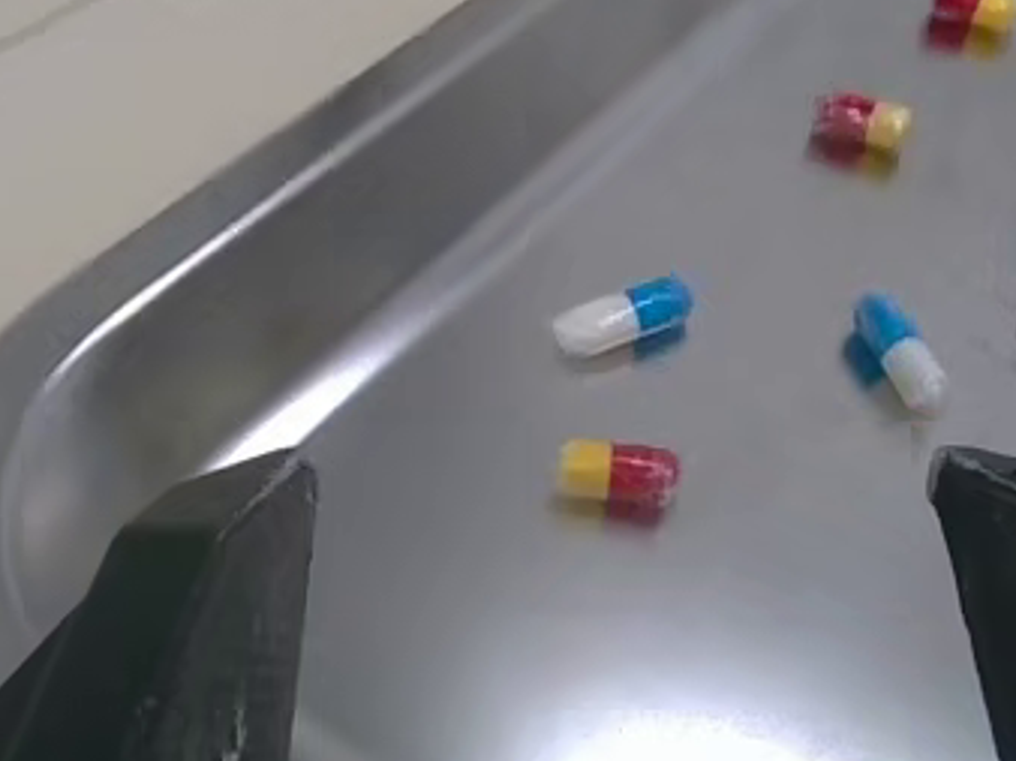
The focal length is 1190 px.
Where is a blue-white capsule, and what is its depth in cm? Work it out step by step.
Position in the image: (909, 365)
Edges: (863, 296), (939, 408)
Size in pixels = sqrt((939 - 863)^2 + (408 - 296)^2) = 135 px
True size ≈ 2.1 cm
Distance from the camera = focal length * true size / size in pixels = 1190 * 2.1 / 135 = 18.5 cm
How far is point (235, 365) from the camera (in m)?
0.173
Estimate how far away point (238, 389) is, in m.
0.175
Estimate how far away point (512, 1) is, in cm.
20.4
